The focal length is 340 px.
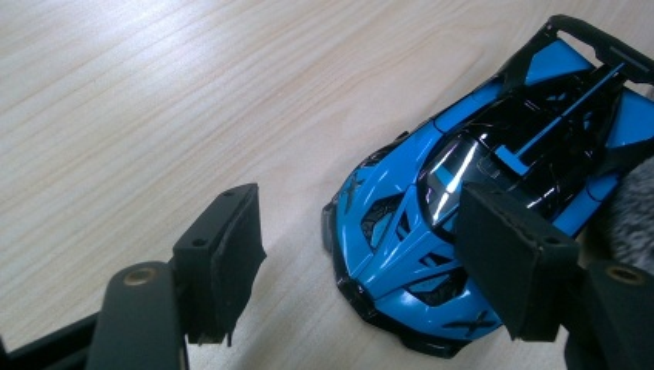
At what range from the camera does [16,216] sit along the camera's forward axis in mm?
125

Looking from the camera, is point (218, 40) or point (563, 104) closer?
point (563, 104)

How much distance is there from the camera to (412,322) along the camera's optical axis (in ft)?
0.328

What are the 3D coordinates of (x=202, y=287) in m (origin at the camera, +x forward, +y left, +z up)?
(0.065, 0.024, -0.020)

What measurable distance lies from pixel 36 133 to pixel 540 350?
21.4 centimetres

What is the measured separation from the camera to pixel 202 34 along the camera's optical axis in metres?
0.174

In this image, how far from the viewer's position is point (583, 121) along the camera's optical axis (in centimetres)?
12.0

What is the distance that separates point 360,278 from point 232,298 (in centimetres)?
4.5

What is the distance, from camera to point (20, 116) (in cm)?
14.5

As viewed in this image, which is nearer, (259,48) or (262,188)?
(262,188)

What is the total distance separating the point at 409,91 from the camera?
0.164m

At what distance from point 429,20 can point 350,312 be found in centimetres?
16.3

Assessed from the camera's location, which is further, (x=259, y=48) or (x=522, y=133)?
(x=259, y=48)

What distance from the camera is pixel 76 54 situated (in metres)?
0.163

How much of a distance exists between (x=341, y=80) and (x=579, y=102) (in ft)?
0.321

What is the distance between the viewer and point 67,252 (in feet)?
0.395

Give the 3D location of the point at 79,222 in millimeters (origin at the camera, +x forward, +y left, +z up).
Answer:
(126, 93, -15)
